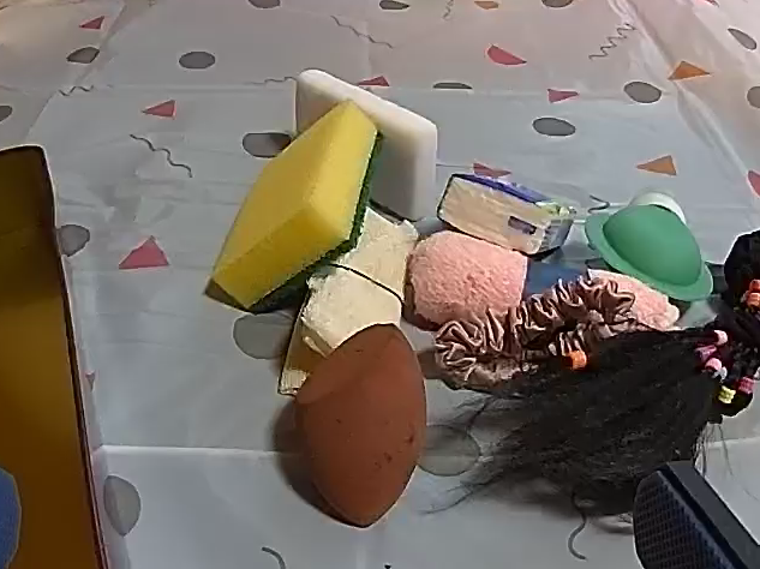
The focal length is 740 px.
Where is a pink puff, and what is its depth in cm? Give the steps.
Location: (460, 279)
Opposite edges: (410, 287), (525, 258)
Apparent size = sqrt((525 - 410)**2 + (287 - 258)**2) = 119 px
True size ~ 5.5 cm
Distance from the camera = focal length * true size / apparent size = 740 * 5.5 / 119 = 34.2 cm
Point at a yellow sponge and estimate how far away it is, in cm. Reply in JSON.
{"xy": [300, 214], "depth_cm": 31.8}
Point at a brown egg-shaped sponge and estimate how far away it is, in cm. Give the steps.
Location: (360, 403)
Opposite edges: (344, 342), (386, 510)
Apparent size = sqrt((386 - 344)**2 + (510 - 342)**2) = 173 px
True size ~ 6.4 cm
Distance from the camera = focal length * true size / apparent size = 740 * 6.4 / 173 = 27.4 cm
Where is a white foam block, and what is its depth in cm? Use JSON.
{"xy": [406, 138], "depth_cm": 38.3}
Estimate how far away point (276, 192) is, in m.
0.360
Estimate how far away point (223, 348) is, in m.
0.332
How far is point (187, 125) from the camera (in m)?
0.508
